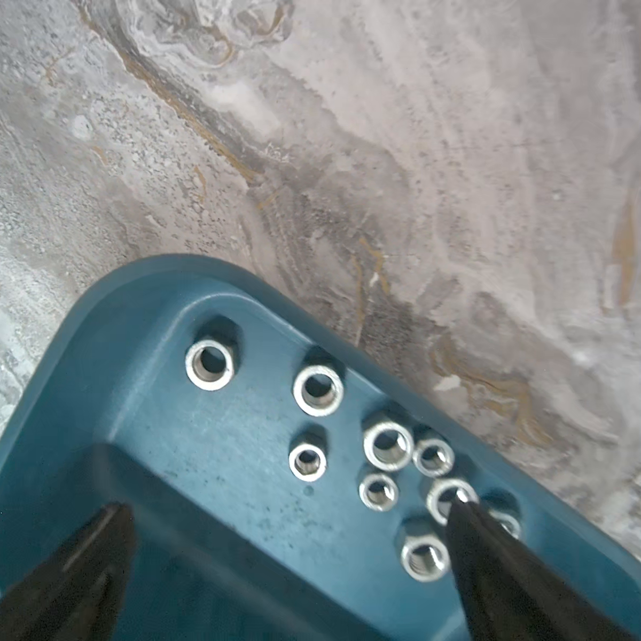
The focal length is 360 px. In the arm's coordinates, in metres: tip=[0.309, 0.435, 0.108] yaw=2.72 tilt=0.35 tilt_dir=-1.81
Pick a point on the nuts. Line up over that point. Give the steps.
Nuts: pixel (317, 389)
Going straight down, the gripper lands at: (307, 406)
Error right in the picture ≈ 0.004 m
Error up in the picture ≈ 0.005 m
Picture right, in the arm's axes = (cos(yaw), sin(yaw)) = (cos(2.72), sin(2.72)) = (-0.912, 0.409)
Picture up, in the arm's axes = (-sin(yaw), cos(yaw)) = (-0.409, -0.912)
Move = error right × picture right + error up × picture up = 0.004 × (-0.912, 0.409) + 0.005 × (-0.409, -0.912) = (-0.006, -0.003) m
Goal = tip + move = (0.309, 0.435) + (-0.006, -0.003) = (0.303, 0.432) m
Length of the move = √((-0.006)² + (-0.003)²) = 0.007 m
Already lined up (within 0.02 m)? 0.007 < 0.02, so yes
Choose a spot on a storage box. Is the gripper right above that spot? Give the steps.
Storage box: pixel (34, 389)
Going straight down, the gripper lands at: (307, 406)
Error right in the picture ≈ -0.092 m
Error up in the picture ≈ 0.024 m
Picture right, in the arm's axes = (cos(yaw), sin(yaw)) = (cos(2.72), sin(2.72)) = (-0.912, 0.409)
Picture up, in the arm's axes = (-sin(yaw), cos(yaw)) = (-0.409, -0.912)
Move = error right × picture right + error up × picture up = -0.092 × (-0.912, 0.409) + 0.024 × (-0.409, -0.912) = (0.074, -0.060) m
Goal = tip + move = (0.309, 0.435) + (0.074, -0.060) = (0.383, 0.375) m
Length of the move = √(0.074² + (-0.060)²) = 0.095 m
Lined up (within 0.02 m)? 0.095 ≥ 0.02, so no
